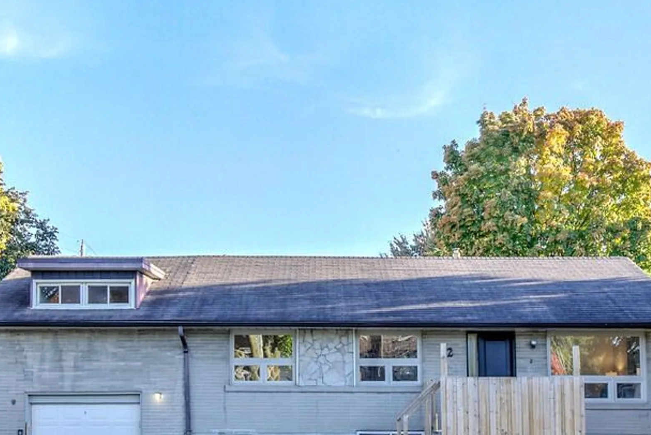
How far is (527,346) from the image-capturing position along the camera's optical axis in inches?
699

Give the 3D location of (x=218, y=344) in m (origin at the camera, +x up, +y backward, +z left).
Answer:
(-2.66, -17.79, 2.22)

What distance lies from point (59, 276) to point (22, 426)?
10.4 feet

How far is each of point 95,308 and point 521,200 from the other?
17285 millimetres

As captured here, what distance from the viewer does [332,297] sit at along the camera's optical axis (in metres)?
18.8

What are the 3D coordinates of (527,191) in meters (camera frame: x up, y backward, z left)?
(0.92, -30.60, -7.28)

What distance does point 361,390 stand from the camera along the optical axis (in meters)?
17.5

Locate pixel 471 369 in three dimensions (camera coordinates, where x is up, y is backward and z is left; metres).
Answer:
(-3.19, -17.77, -3.06)

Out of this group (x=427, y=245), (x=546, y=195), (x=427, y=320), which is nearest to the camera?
(x=427, y=320)

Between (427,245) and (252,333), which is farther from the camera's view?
(427,245)

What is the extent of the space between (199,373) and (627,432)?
887 cm

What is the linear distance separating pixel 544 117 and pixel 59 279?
1977cm

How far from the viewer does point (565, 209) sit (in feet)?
99.9

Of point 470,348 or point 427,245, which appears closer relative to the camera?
point 470,348

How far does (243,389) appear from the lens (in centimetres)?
1762

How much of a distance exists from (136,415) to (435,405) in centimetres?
617

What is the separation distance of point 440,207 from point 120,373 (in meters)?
20.5

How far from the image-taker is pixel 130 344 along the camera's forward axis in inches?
702

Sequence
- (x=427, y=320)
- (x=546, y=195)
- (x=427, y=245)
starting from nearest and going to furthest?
(x=427, y=320) < (x=546, y=195) < (x=427, y=245)

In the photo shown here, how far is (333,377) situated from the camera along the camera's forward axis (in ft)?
57.9

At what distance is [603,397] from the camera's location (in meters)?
17.5

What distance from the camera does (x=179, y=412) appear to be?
17517mm
